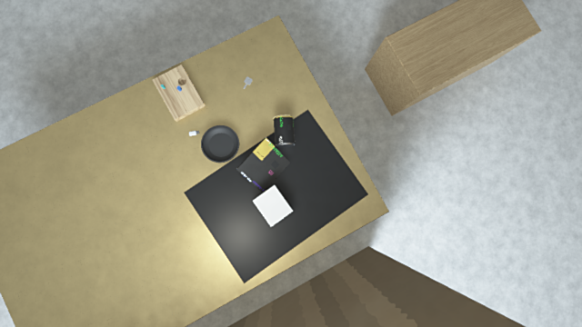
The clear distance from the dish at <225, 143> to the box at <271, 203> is 173 millimeters.
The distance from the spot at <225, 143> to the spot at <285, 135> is 237 millimeters.
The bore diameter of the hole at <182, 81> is 31 millimeters.
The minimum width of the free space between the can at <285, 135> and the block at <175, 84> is 267 millimeters.
